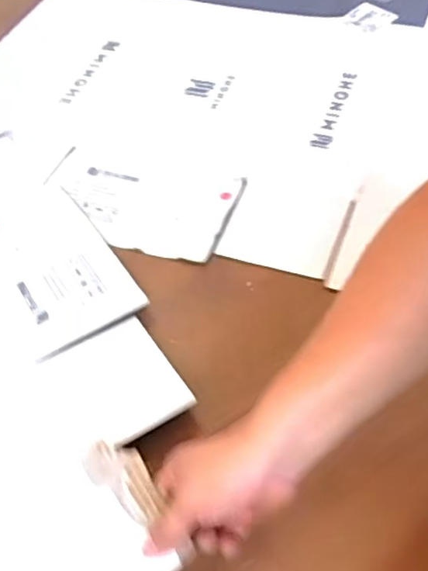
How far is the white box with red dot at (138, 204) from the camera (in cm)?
79.7
